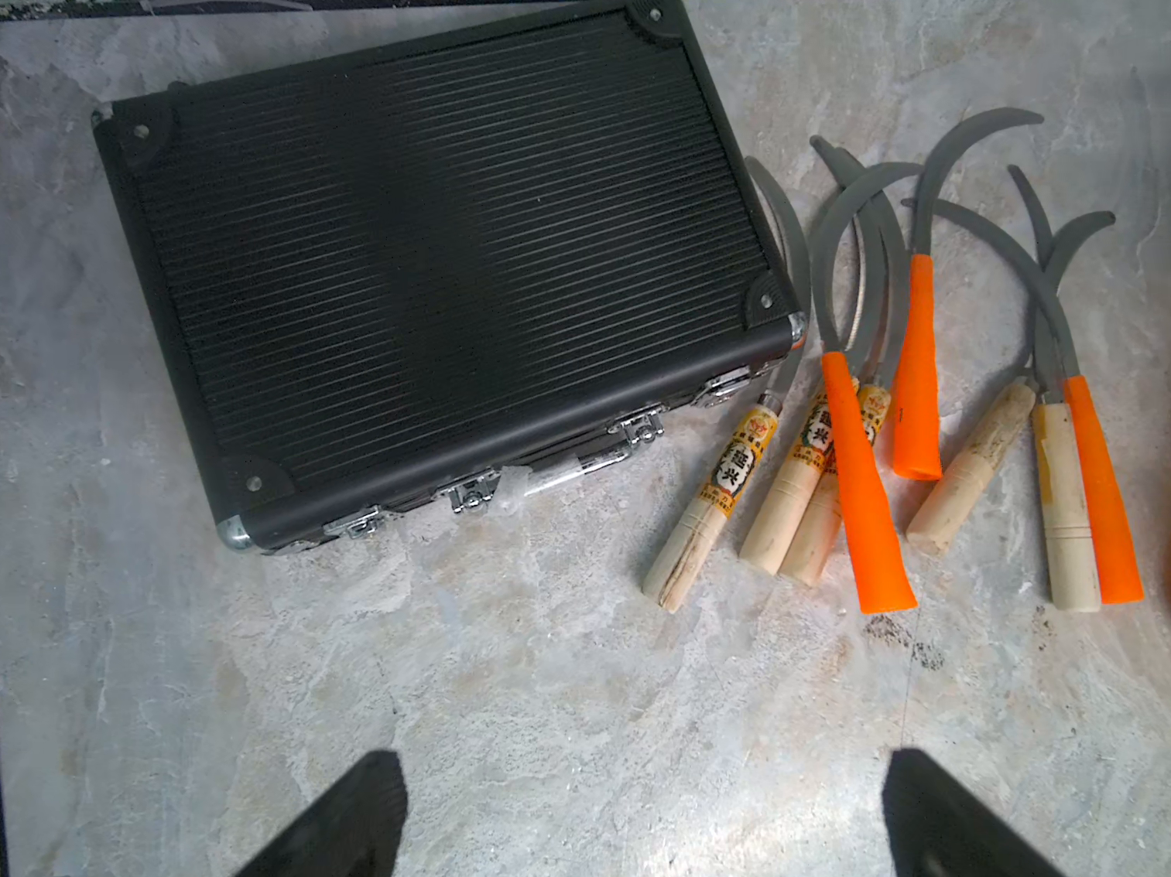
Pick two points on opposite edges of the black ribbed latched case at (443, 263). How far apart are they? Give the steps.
Physical size: about 29.0 cm
Edges: (159, 341), (749, 180)
Size in the image = sqrt((749 - 159)^2 + (341 - 180)^2) = 612 px
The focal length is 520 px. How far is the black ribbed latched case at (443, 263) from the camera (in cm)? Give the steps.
Depth = focal length * physical size / size in the image = 520 * 29.0 / 612 = 24.6 cm
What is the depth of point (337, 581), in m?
0.285
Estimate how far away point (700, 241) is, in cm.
27.3
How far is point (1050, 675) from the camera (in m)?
0.343
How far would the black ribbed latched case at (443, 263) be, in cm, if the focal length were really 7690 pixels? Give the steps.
Depth = focal length * physical size / size in the image = 7690 * 29.0 / 612 = 364.4 cm
